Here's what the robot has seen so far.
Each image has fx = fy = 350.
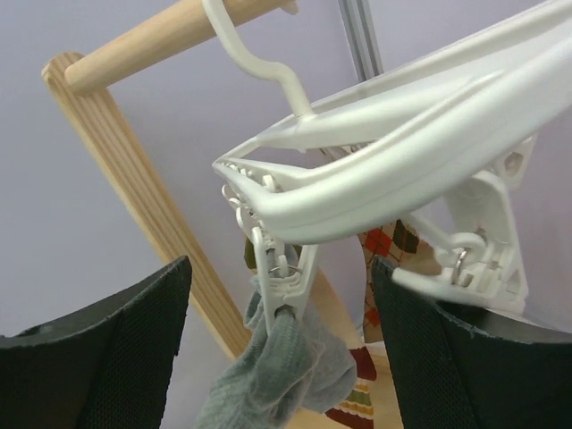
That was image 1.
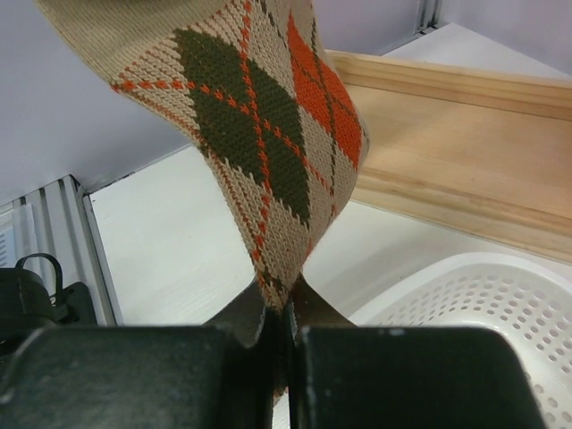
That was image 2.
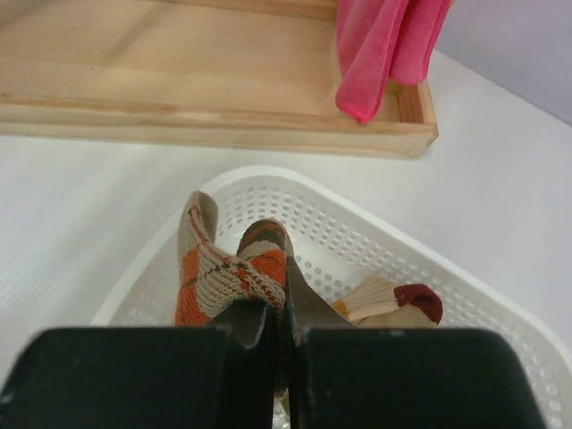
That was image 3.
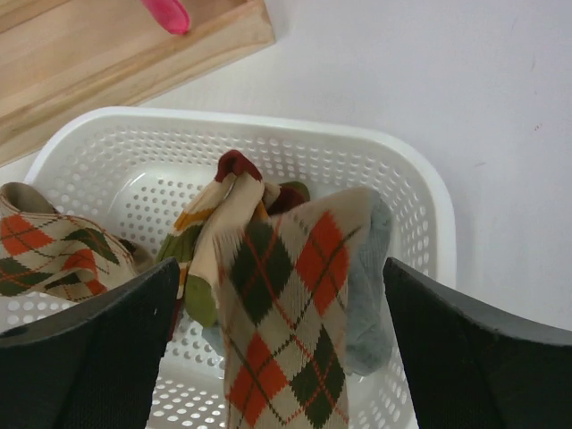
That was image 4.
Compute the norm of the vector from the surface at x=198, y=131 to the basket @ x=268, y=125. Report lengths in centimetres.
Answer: Looks like 7.0 centimeters.
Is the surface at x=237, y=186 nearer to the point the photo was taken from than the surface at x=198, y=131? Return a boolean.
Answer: true
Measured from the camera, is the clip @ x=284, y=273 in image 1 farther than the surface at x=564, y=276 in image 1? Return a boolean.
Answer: false
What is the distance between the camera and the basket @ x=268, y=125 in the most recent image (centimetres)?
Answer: It's about 27.5 centimeters away.
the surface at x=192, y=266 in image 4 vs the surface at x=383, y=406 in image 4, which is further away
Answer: Farther: the surface at x=192, y=266 in image 4
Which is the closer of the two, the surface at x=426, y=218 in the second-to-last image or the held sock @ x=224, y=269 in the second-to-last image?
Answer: The held sock @ x=224, y=269 in the second-to-last image is nearer the lens.
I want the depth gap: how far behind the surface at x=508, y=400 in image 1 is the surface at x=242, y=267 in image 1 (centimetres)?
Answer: Looks like 50.0 centimeters.
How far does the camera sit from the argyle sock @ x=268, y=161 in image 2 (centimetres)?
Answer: The depth is 9.2 centimeters.
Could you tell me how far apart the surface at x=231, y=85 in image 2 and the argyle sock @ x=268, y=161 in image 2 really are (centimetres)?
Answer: Estimated: 2.1 centimeters.
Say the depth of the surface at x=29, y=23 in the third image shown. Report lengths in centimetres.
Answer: 41.8 centimeters, roughly.
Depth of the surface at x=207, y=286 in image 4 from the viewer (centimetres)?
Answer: Approximately 30.5 centimeters.
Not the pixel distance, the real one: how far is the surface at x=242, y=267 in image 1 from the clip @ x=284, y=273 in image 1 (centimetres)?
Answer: About 42.7 centimeters.
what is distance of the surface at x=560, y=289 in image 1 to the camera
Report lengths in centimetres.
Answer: Looks like 49.9 centimeters.
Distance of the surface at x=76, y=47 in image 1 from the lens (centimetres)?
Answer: Looks like 39.3 centimeters.
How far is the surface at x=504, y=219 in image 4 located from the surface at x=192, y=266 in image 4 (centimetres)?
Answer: Roughly 27.7 centimeters.
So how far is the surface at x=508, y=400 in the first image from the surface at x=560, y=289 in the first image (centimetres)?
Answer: Estimated: 57.3 centimeters.
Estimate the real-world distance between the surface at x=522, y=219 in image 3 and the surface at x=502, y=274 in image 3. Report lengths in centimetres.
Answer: approx 8.3 centimeters
